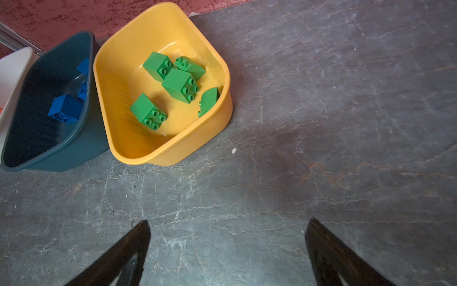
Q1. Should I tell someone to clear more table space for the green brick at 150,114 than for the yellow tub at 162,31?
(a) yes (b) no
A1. (b) no

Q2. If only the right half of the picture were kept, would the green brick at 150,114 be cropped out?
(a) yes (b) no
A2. (a) yes

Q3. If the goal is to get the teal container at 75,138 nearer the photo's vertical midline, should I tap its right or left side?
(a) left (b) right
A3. (a) left

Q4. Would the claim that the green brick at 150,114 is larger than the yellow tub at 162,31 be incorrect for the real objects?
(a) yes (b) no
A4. (a) yes

